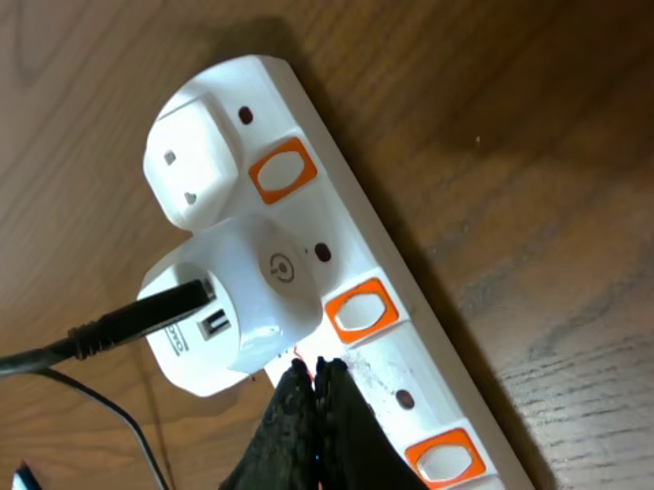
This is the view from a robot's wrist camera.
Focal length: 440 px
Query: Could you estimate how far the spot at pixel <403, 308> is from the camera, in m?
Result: 0.14
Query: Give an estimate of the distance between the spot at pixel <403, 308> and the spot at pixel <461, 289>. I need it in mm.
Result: 22
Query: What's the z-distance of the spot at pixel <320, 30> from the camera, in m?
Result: 0.16
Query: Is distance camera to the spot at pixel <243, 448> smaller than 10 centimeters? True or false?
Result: false
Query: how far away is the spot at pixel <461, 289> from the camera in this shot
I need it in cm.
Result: 15
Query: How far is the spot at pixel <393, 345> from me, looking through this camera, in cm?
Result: 14
